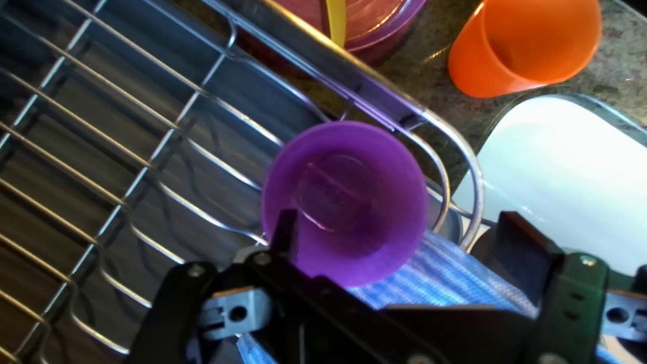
Is the purple cup seen at [349, 202] or is the spot at [226, 329] the farther one from the camera?
The purple cup seen at [349, 202]
Report the depth value at the spot at [552, 48].
Roughly 10 in
Order the spot at [286, 167] and the spot at [415, 33] by distance to the camera: which is closest?
The spot at [286, 167]
Depth reading at the spot at [252, 158]?
Roughly 11 in
